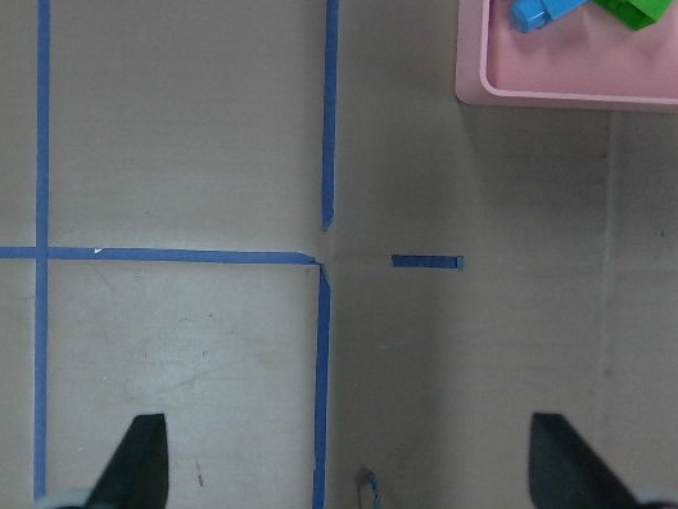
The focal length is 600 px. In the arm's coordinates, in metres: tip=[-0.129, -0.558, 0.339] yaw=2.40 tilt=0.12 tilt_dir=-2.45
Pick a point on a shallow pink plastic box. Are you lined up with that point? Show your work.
Shallow pink plastic box: pixel (581, 62)
Going straight down, the gripper lands at: (318, 278)
Offset right in the image ≈ 0.223 m
Offset up in the image ≈ 0.177 m
Image right, in the arm's axes = (cos(yaw), sin(yaw)) = (cos(2.40), sin(2.40)) = (-0.737, 0.675)
Image up, in the arm's axes = (-sin(yaw), cos(yaw)) = (-0.675, -0.737)
Move = offset right * image right + offset up * image up = 0.223 * (-0.737, 0.675) + 0.177 * (-0.675, -0.737) = (-0.284, 0.020) m
Target = tip + move = (-0.129, -0.558) + (-0.284, 0.020) = (-0.413, -0.538) m
Length of the move = sqrt((-0.284)^2 + 0.020^2) = 0.285 m
Lined up (within 0.02 m)? 0.285 >= 0.02, so no
